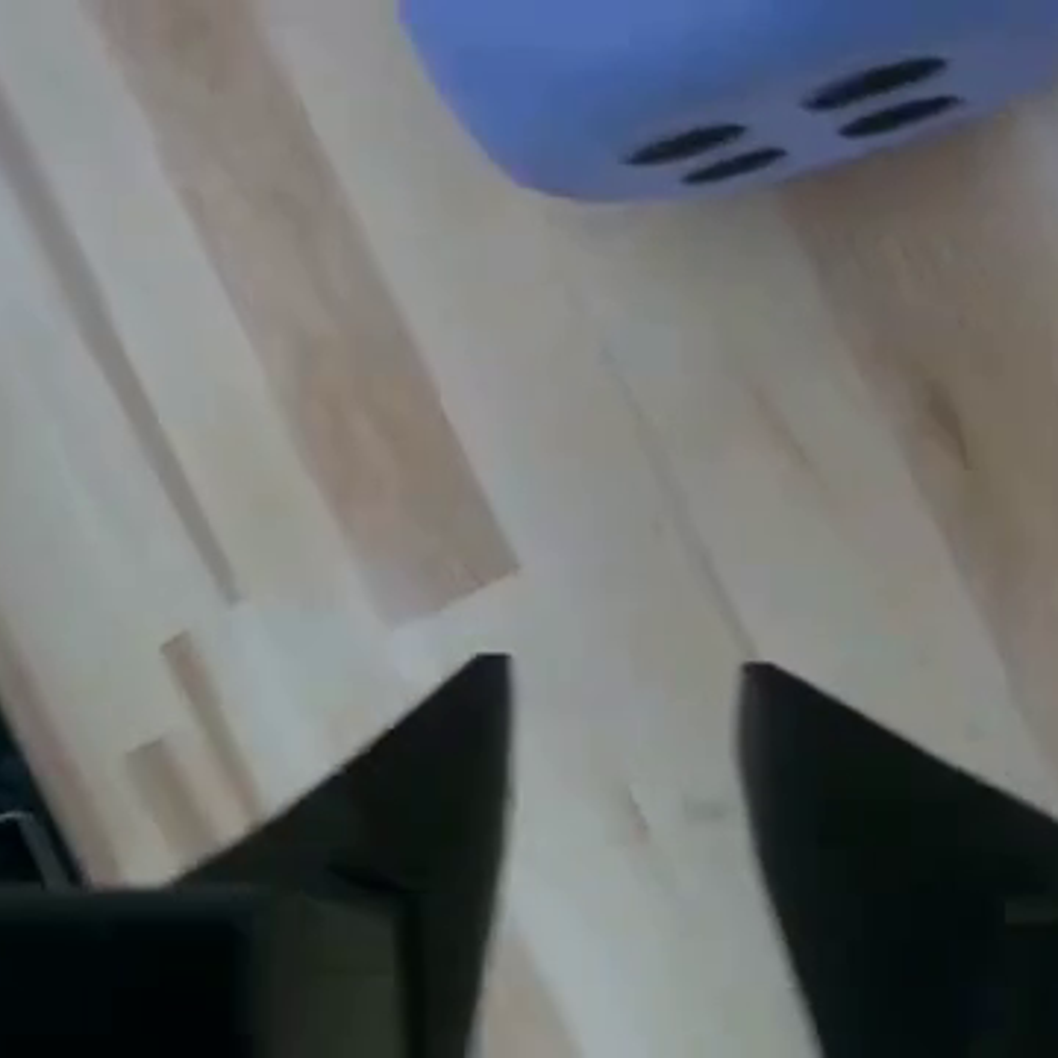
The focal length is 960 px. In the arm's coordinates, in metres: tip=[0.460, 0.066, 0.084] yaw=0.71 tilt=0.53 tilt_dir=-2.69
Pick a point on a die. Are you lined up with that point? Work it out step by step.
Die: at (753, 72)
Where the gripper would land: (819, 537)
Gap right in the image ≈ 0.005 m (measured in the arm's xy plane; from this camera angle, the point appears left of the landing spot)
Gap up in the image ≈ 0.069 m
Image right, in the arm's axes = (cos(yaw), sin(yaw)) = (cos(0.71), sin(0.71)) = (0.758, 0.652)
Image up, in the arm's axes = (-sin(yaw), cos(yaw)) = (-0.652, 0.758)
Move = gap right · image right + gap up · image up = 0.005 · (0.758, 0.652) + 0.069 · (-0.652, 0.758) = (-0.041, 0.056) m
New position = tip + move = (0.460, 0.066) + (-0.041, 0.056) = (0.419, 0.122) m
Distance to move = √((-0.041)² + 0.056²) = 0.069 m
Lined up (within 0.02 m)? 0.069 ≥ 0.02, so no
